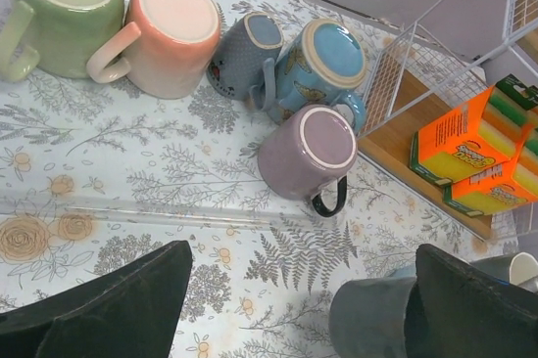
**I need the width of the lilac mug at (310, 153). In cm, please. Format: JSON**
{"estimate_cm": 9.5}

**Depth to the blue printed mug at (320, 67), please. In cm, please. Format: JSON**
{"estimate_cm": 39.2}

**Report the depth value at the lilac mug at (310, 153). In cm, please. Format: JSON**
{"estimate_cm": 39.0}

